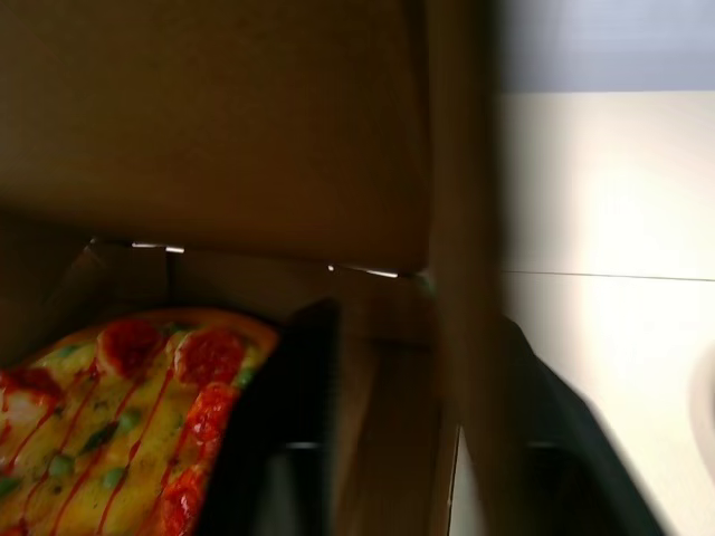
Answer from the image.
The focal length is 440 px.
<question>If you measured straight from the spot at column 38, row 304 to the spot at column 676, row 461 with a ruler, what would you get?
Options: 550 millimetres | 110 millimetres | 188 millimetres | 321 millimetres</question>
<answer>321 millimetres</answer>
<question>Could you estimate how far the spot at column 676, row 461 is from the camera?
Options: 183 millimetres | 93 millimetres</question>
<answer>183 millimetres</answer>
<question>Can you tell how much farther the camera is from the spot at column 64, row 333 than from the spot at column 375, row 395?
Options: 35 millimetres | 65 millimetres</question>
<answer>35 millimetres</answer>
